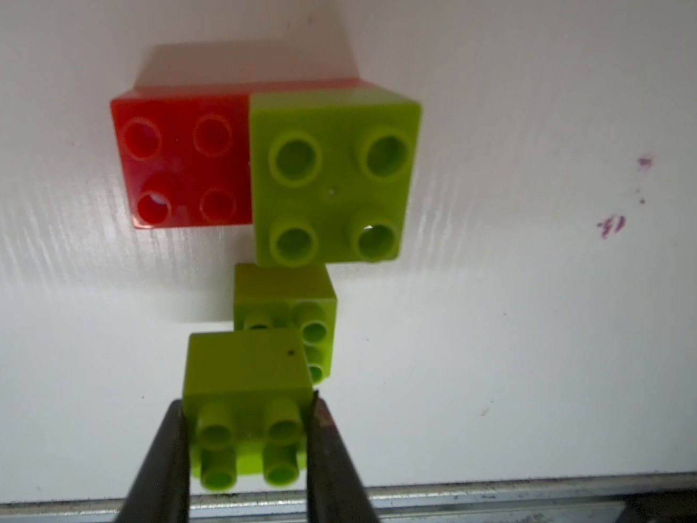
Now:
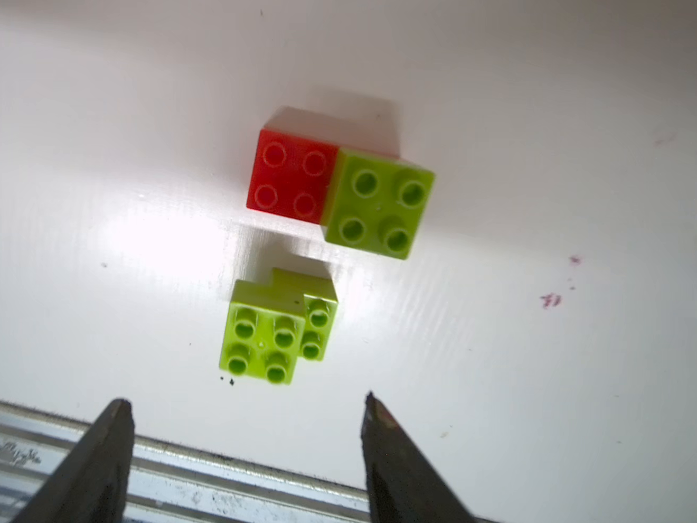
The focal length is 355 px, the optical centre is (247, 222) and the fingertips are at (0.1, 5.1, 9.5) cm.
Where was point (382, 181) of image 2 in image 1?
[324, 147]
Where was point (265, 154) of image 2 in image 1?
[126, 143]
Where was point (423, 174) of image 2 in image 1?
[398, 112]
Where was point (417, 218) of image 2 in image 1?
[402, 193]
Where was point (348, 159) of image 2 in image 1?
[258, 120]
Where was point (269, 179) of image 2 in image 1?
[147, 181]
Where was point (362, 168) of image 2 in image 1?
[284, 133]
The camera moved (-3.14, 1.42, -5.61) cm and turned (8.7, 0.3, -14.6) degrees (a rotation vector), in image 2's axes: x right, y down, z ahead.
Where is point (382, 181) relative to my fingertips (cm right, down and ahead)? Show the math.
In image 1: (324, 147)
Lens distortion: small
With the camera's turn undone = (324, 147) rotated by (-8.7, -0.3, 14.6) degrees = (330, 223)
Shift in x = 330 - 382 = -52 px
Pixels from centre = 330 - 247 = 83 px
Depth = (focal length × move right - pixels from centre × move ahead) / shift = (355 × (-3.14) - 83 × (-5.61)) / (-52) = (-1114.7 - (-465.63)) / (-52) = -649.07 / (-52) = 12.5 cm
Right of the camera = (x - centre x) × depth / focal length = (382 - 247) × 12.5 / 355 = 4.8 cm
Down from the camera = (y - centre y) × depth / focal length = (181 - 222) × 12.5 / 355 = -1.4 cm
Offset = (right, down, depth) - fingertips = (4.8, -1.4, 12.5) - (0.1, 5.1, 9.5) = (4.7, -6.5, 3.0) cm
Would the fingertips close on that exact spot? no
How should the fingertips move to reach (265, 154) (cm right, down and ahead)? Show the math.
In image 1: (126, 143)
Lens distortion: small
With the camera's turn undone = (126, 143) rotated by (-8.7, -0.3, 14.6) degrees = (144, 170)
Shift in x = 144 - 265 = -121 px
Pixels from centre = 144 - 247 = -103 px
Depth = (focal length × move right - pixels from centre × move ahead) / shift = (355 × (-3.14) - (-103) × (-5.61)) / (-121) = (-1114.7 - 577.83) / (-121) = -1692.53 / (-121) = 14.0 cm
Right of the camera ≈ 0.7 cm
Down from the camera ≈ -2.5 cm
Offset = (right, down, depth) - fingertips = (0.7, -2.5, 14.0) - (0.1, 5.1, 9.5) = (0.6, -7.6, 4.5) cm
Would the fingertips close on that exact spot? no
